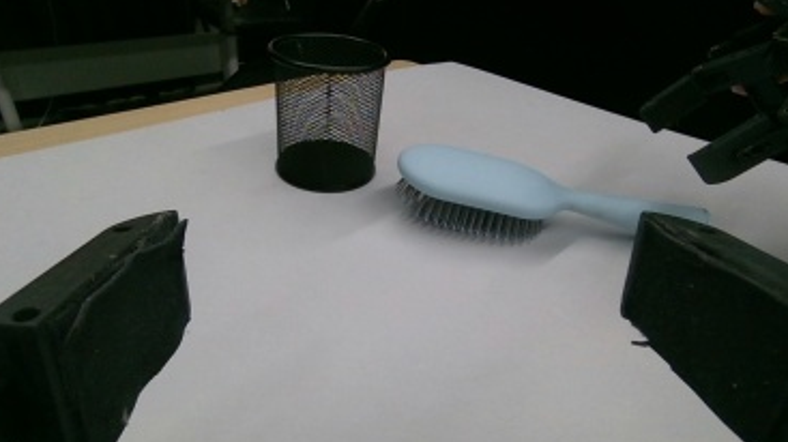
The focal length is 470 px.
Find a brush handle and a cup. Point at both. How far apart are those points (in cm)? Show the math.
Brush handle: at (615, 209), depth ≈ 33.0 cm
Cup: at (342, 78), depth ≈ 31.2 cm
Difference across the image ≈ 21.1 cm
Depth difference = 33.0 − 31.2 = 1.8 cm
Distance = √(difference across the image² + depth difference²) = √(21.1² + 1.8²) = 21.2 cm
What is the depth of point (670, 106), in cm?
33.5
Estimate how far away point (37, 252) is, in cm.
27.9
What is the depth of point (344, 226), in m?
0.331
